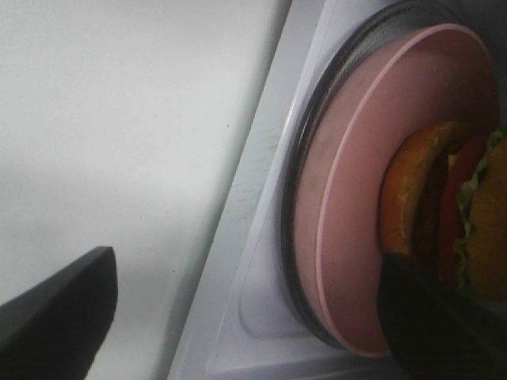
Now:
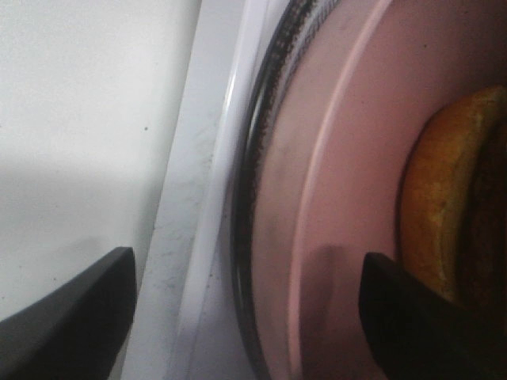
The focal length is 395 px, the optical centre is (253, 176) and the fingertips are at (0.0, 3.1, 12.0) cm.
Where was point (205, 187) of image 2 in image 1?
[271, 162]
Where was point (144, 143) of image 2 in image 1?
[226, 134]
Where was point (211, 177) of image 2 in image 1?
[275, 157]
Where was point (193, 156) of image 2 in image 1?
[263, 144]
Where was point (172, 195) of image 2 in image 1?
[246, 166]
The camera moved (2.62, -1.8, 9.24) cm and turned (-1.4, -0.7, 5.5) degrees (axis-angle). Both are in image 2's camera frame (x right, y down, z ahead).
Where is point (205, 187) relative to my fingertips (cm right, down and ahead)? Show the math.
Match in image 1: (271, 162)
Lens distortion: small
Without the rotation = (271, 162) rotated by (1.4, 0.7, -5.5) degrees = (274, 150)
Parallax in x = 274 − 205 = 69 px
Pixels from centre = 274 − 253 = 21 px
Depth = (focal length × move right − pixels from centre × move ahead) / parallax = (395 × 2.62 − 21 × 9.24) / 69 = (1034.9 − 194.04) / 69 = 840.86 / 69 = 12.2 cm
Right of the camera = (x − centre x) × depth / focal length = (205 − 253) × 12.2 / 395 = -1.5 cm
Down from the camera = (y − centre y) × depth / focal length = (187 − 176) × 12.2 / 395 = 0.3 cm
Offset = (right, down, depth) − fingertips = (-1.5, 0.3, 12.2) − (0.0, 3.1, 12.0) = (-1.5, -2.8, 0.2) cm
Between the fingers? no
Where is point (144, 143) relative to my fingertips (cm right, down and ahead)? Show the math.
Match in image 1: (226, 134)
Lens distortion: small
Without the rotation = (226, 134) rotated by (1.4, 0.7, -5.5) degrees = (226, 127)
Parallax in x = 226 − 144 = 82 px
Pixels from centre = 226 − 253 = -27 px
Depth = (focal length × move right − pixels from centre × move ahead) / parallax = (395 × 2.62 − (-27) × 9.24) / 82 = (1034.9 − (-249.48)) / 82 = 1284.38 / 82 = 15.7 cm
Right of the camera = (x − centre x) × depth / focal length = (144 − 253) × 15.7 / 395 = -4.3 cm
Down from the camera = (y − centre y) × depth / focal length = (143 − 176) × 15.7 / 395 = -1.3 cm
Offset = (right, down, depth) − fingertips = (-4.3, -1.3, 15.7) − (0.0, 3.1, 12.0) = (-4.3, -4.4, 3.7) cm
Between the fingers? no
